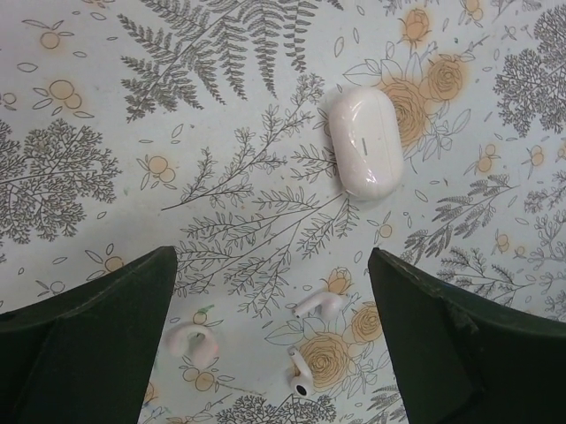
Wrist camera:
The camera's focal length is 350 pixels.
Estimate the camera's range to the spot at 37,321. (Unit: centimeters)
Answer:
Approx. 7.2 centimeters.
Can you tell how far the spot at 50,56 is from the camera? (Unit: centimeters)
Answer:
Approx. 17.4 centimeters.
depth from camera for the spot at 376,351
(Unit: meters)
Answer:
Approx. 0.243 meters.
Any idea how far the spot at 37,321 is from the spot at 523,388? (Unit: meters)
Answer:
Approx. 0.095 meters.
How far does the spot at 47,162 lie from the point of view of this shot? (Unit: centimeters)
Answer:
Approx. 18.0 centimeters.
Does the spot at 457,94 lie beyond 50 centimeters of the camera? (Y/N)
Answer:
N.
